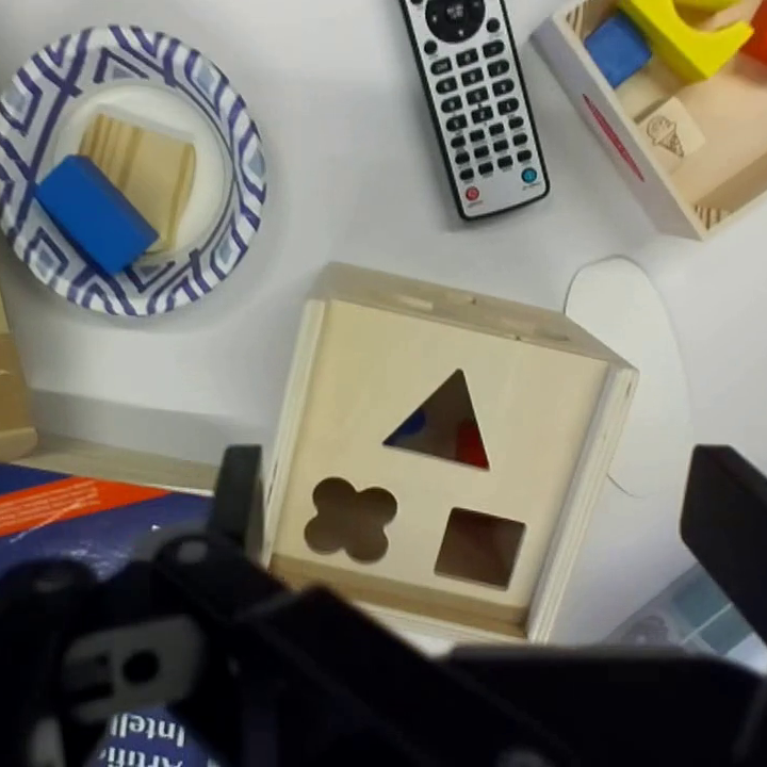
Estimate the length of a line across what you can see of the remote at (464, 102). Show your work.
Actual size ≈ 5.0 cm
Edges: (431, 112), (523, 86)
Size in the image = √((523 - 431)² + (112 - 86)²) = 96 px
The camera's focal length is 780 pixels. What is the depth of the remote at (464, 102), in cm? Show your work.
Depth = focal length × actual size / size in the image = 780 × 5.0 / 96 = 40.6 cm
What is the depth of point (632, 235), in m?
0.45
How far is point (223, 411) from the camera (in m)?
0.49
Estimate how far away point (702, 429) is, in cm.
47.2
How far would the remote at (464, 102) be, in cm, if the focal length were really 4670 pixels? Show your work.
Depth = focal length × actual size / size in the image = 4670 × 5.0 / 96 = 243.2 cm
